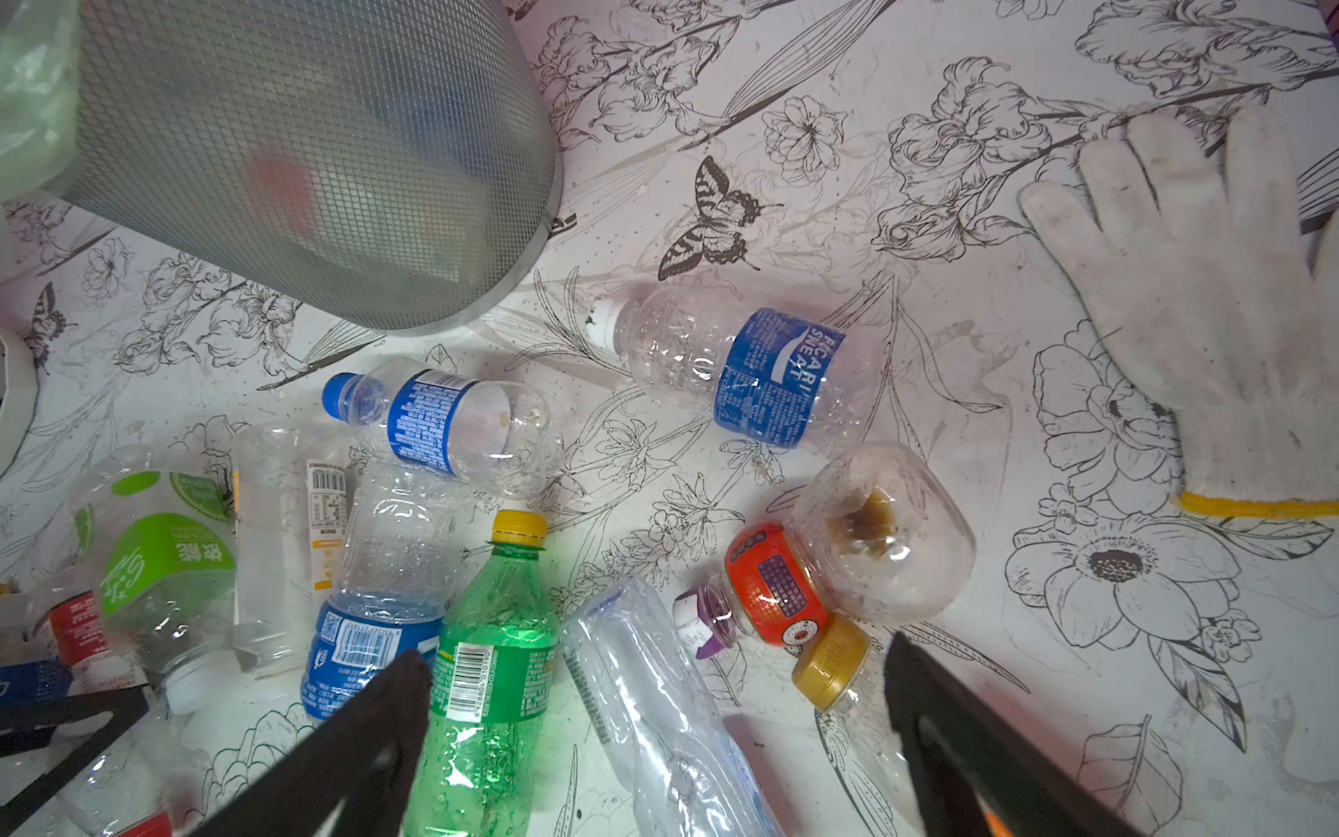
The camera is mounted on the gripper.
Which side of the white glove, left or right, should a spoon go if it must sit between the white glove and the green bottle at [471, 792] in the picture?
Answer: Left
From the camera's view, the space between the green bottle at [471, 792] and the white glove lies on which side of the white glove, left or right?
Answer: Left
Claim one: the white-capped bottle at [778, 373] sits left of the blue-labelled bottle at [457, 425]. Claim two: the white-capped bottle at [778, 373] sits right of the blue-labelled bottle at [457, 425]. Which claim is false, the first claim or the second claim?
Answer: The first claim
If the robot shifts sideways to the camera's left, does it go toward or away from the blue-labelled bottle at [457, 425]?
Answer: Toward
